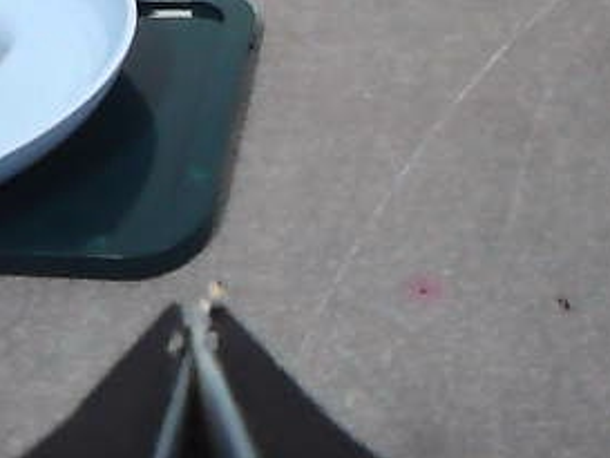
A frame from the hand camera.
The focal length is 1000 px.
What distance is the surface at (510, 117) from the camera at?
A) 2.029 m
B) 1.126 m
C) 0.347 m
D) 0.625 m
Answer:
C) 0.347 m
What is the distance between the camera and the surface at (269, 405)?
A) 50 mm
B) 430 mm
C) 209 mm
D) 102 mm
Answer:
D) 102 mm
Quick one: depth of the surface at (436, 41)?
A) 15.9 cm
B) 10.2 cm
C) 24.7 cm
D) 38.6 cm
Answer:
D) 38.6 cm
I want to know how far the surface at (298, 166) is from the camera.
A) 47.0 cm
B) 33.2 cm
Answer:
B) 33.2 cm
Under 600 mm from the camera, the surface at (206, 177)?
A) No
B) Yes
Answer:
B) Yes
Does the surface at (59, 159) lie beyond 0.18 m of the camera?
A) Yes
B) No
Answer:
A) Yes
